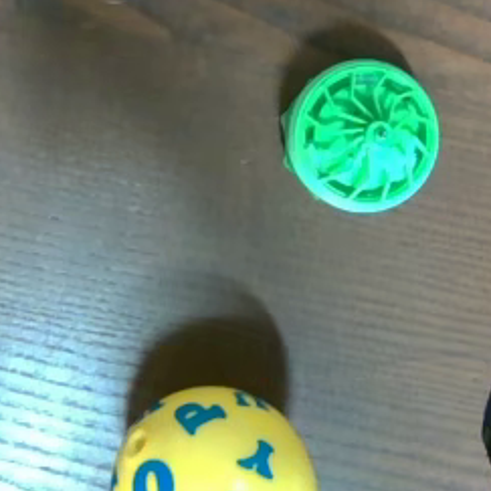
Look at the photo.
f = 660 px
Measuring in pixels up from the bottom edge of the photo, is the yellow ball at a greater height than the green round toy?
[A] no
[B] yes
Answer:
A
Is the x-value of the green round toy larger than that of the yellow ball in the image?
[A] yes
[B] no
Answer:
A
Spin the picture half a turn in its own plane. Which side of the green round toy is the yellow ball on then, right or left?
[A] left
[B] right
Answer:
B
